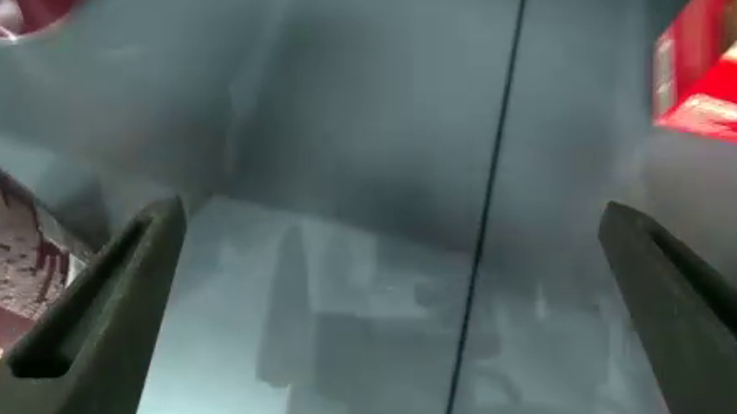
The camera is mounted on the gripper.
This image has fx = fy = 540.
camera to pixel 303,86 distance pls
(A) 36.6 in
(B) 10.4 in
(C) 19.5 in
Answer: B
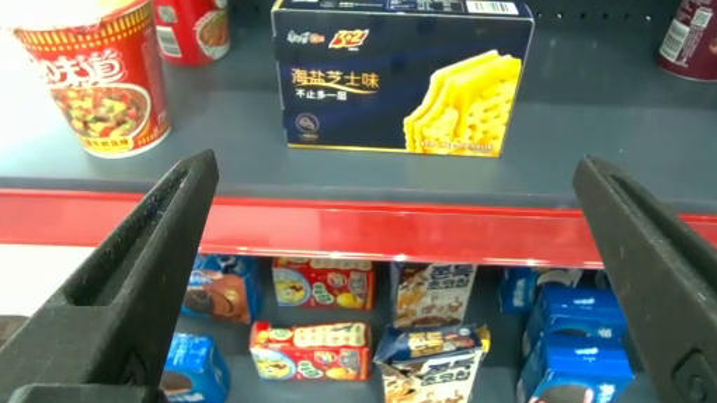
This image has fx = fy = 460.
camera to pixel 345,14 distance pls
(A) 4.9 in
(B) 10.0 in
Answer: B
